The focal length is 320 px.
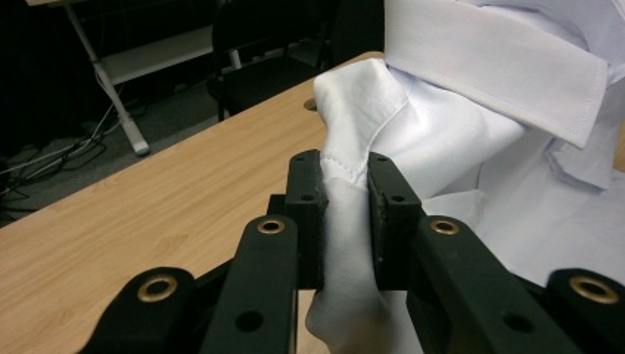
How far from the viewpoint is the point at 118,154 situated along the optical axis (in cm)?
166.2

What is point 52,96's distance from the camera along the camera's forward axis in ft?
5.547

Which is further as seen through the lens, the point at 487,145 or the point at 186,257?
the point at 186,257

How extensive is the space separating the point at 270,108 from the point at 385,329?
1.644 ft

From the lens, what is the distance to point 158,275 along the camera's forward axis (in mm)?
63

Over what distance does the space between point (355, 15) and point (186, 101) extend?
4.495ft

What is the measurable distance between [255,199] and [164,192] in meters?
0.124

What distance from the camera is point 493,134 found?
15.1cm

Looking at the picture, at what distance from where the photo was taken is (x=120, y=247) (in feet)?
1.142

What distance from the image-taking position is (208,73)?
223.2cm

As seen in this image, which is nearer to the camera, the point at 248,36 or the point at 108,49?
the point at 248,36

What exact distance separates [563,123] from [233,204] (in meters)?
0.321

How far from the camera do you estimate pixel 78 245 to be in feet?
1.162

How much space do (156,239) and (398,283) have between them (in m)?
0.334

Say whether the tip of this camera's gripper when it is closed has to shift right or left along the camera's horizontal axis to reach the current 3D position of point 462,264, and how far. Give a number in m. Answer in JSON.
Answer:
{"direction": "right", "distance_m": 0.019}

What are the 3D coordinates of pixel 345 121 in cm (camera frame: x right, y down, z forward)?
(1.2, -2.0, 11.7)

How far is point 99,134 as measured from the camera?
5.974ft

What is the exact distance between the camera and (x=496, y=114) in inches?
6.53

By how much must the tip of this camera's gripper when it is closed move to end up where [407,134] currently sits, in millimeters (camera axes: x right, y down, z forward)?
(29, -25, 17)

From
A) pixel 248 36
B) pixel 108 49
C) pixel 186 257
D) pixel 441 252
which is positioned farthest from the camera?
pixel 108 49

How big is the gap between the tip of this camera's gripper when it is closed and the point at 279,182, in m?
0.298

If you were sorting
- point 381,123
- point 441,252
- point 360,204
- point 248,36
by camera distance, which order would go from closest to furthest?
point 441,252 < point 360,204 < point 381,123 < point 248,36

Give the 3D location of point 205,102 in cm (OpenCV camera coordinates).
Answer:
(-68.4, -47.8, 204.1)

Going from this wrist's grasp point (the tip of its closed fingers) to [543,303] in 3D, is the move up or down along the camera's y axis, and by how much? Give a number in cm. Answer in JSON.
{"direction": "down", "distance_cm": 1.7}

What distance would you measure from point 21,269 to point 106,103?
188.6cm

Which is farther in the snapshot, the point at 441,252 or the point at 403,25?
the point at 403,25

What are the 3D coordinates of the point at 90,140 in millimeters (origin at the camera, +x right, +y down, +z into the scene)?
(-1238, -204, 1771)
